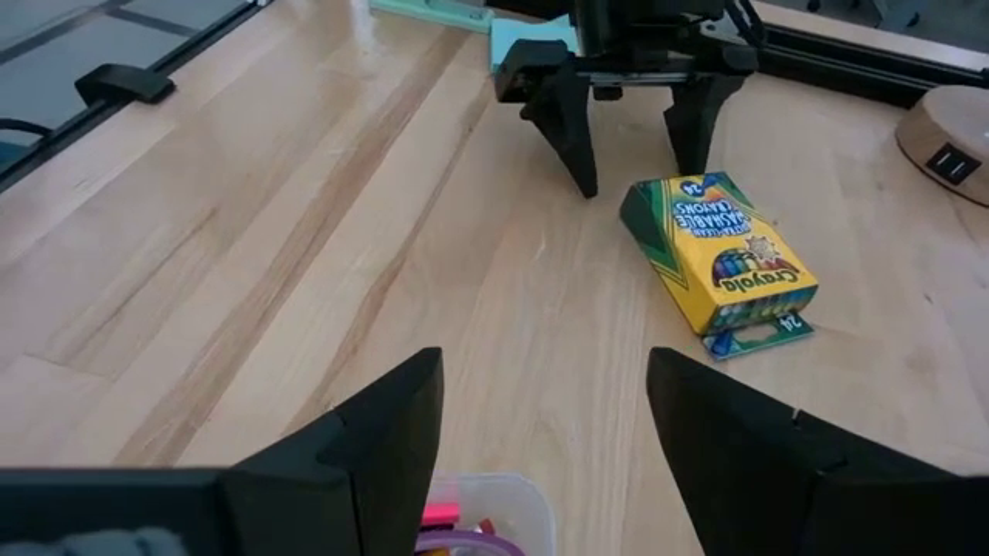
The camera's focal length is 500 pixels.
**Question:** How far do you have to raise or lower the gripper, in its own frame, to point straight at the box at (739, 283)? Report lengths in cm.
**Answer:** 3.9 centimetres down.

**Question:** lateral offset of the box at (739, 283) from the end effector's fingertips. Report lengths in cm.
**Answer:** 11.8 centimetres right.

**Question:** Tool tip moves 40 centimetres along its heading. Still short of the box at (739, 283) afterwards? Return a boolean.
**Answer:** False

